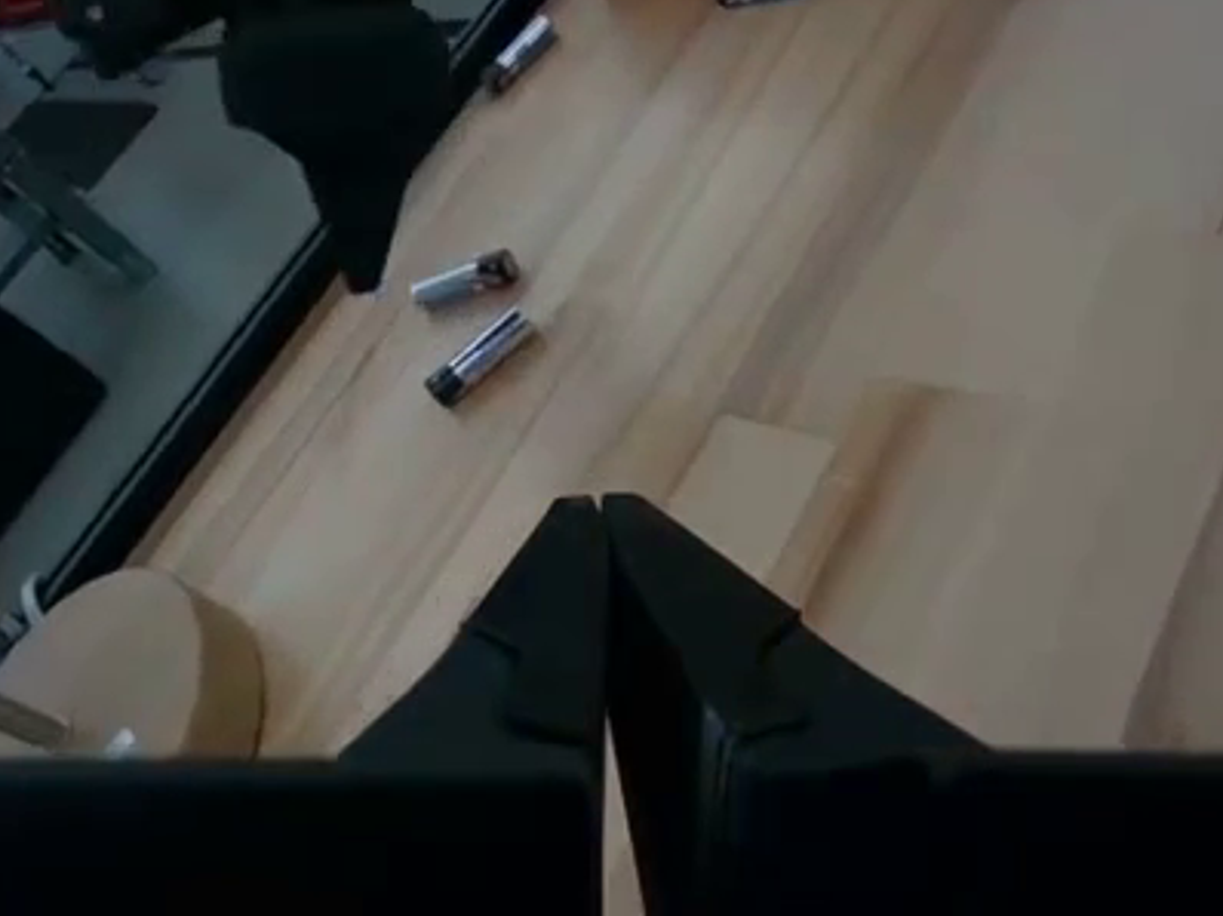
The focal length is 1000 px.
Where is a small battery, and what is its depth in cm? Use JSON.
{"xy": [490, 272], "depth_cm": 42.8}
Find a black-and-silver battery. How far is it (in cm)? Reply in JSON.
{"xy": [456, 379], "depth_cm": 39.7}
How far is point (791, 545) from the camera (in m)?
0.29
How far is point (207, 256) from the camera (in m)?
2.60
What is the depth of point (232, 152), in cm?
293.0
